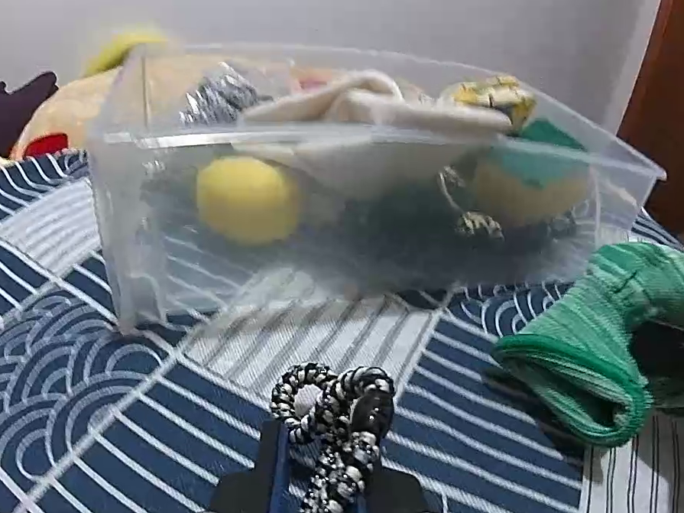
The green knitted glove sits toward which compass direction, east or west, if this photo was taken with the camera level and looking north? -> east
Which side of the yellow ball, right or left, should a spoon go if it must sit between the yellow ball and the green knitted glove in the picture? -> right
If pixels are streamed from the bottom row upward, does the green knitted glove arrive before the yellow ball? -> yes
